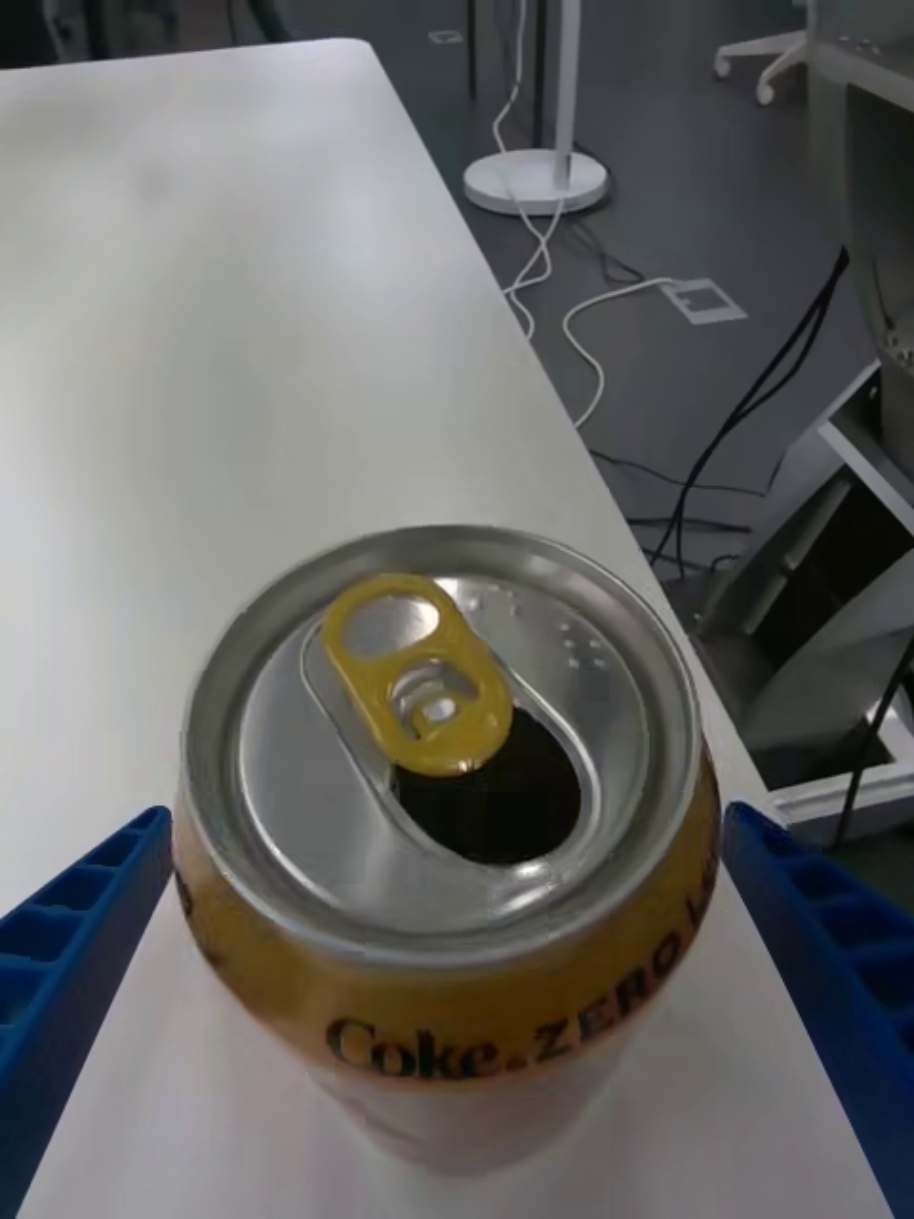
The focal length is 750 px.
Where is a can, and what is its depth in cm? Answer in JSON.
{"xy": [448, 839], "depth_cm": 7.4}
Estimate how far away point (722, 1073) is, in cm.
16.6
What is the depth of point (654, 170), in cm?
246.6
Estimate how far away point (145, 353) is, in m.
0.383
